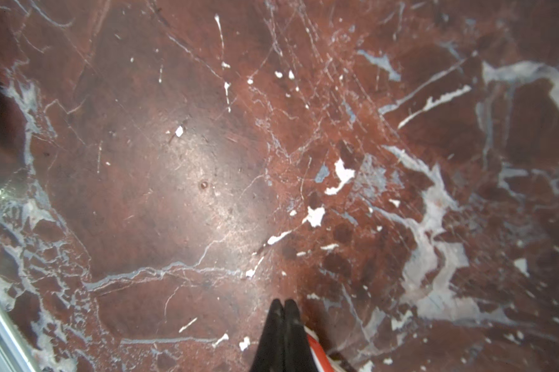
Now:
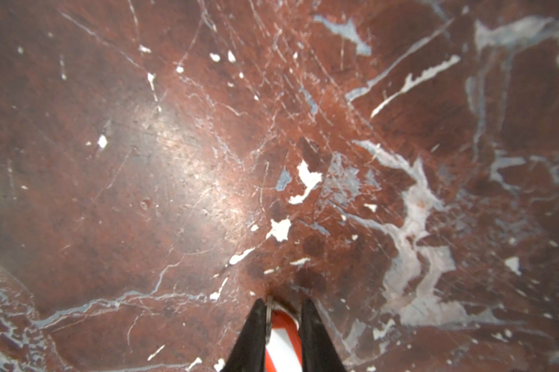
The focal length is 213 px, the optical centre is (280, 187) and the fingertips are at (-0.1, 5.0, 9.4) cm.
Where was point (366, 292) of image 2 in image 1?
[387, 281]
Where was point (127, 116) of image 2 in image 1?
[202, 113]
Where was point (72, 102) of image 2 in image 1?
[162, 100]
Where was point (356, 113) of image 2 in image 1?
[386, 124]
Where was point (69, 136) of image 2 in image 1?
[154, 125]
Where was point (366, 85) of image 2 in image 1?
[395, 103]
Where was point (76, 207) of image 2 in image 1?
[146, 183]
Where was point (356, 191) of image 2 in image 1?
[383, 187]
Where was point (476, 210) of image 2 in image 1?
[486, 212]
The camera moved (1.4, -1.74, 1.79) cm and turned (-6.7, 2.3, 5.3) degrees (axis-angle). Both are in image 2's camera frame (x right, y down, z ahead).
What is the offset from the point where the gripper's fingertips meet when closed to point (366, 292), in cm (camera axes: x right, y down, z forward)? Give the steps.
In image 1: (387, 281)
Lens distortion: small
Without the rotation = (387, 281) rotated by (6.7, -2.3, -5.3) degrees = (379, 242)
Parallax in y = 242 - 292 = -50 px
Pixels from centre = 242 - 187 = 55 px
Depth = (focal length × move down - pixels from centre × move ahead) / parallax = (213 × (-1.74) - 55 × 1.79) / (-50) = (-370.62 - 98.45) / (-50) = -469.07 / (-50) = 9.4 cm
Right of the camera ≈ 3.8 cm
Down from the camera ≈ 4.4 cm
From the fingertips = (right, down, depth) - fingertips = (3.8, 4.4, 9.4) - (-0.1, 5.0, 9.4) = (3.9, -0.6, 0.0) cm
Is that point where the fingertips would close? maybe
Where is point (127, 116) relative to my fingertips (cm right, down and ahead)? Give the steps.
In image 1: (202, 113)
Lens distortion: small
Without the rotation = (202, 113) rotated by (6.7, -2.3, -5.3) degrees = (180, 91)
Parallax in x = 180 - 127 = 53 px
Pixels from centre = 180 - 280 = -100 px
Depth = (focal length × move right - pixels from centre × move ahead) / parallax = (213 × 1.4 - (-100) × 1.79) / 53 = (298.2 - (-179)) / 53 = 477.2 / 53 = 9.0 cm
Right of the camera ≈ -6.5 cm
Down from the camera ≈ -2.8 cm
From the fingertips = (right, down, depth) - fingertips = (-6.5, -2.8, 9.0) - (-0.1, 5.0, 9.4) = (-6.4, -7.8, -0.4) cm
Is that point where the fingertips would close? no
